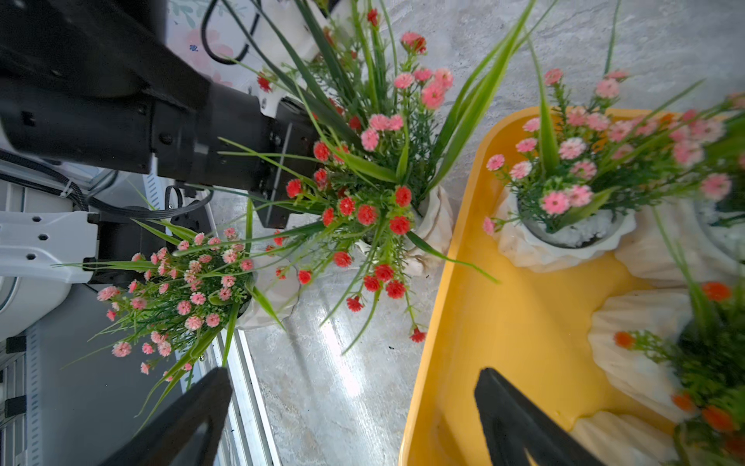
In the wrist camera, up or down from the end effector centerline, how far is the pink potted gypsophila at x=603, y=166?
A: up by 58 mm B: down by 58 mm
A
